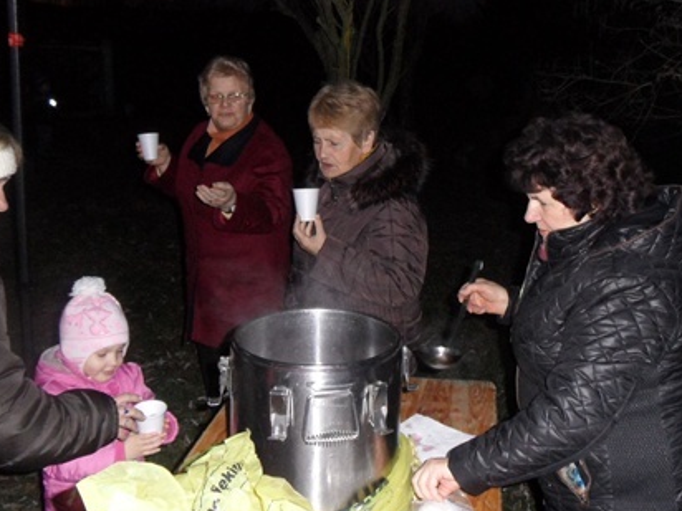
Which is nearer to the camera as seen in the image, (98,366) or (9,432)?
(9,432)

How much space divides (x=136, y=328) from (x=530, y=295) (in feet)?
15.8

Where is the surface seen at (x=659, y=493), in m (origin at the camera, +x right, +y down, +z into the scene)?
(0.82, 0.62, 1.92)

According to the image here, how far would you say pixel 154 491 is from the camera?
4.36 feet

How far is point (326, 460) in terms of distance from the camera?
1707mm

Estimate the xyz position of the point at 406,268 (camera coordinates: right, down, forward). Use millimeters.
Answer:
(235, 47, 2682)

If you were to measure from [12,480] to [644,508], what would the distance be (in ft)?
11.2

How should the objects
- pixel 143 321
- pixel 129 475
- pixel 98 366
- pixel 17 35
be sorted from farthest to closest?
pixel 143 321
pixel 17 35
pixel 98 366
pixel 129 475

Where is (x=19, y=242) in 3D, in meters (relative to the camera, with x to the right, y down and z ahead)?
(-1.57, -0.07, 3.81)

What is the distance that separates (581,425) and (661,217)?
543mm

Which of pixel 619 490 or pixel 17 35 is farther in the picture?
pixel 17 35

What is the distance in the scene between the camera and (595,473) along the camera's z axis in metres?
1.94

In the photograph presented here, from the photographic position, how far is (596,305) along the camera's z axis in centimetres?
175

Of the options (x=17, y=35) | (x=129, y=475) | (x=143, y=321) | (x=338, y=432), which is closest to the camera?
(x=129, y=475)

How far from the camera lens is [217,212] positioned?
326cm

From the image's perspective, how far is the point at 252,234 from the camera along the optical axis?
3.30m

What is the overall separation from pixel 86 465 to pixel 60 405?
0.52 meters

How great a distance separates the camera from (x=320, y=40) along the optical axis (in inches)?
354

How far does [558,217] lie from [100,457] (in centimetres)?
148

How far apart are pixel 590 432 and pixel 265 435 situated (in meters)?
0.76

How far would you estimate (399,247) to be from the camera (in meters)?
2.68

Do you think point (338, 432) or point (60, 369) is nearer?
point (338, 432)

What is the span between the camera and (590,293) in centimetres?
177
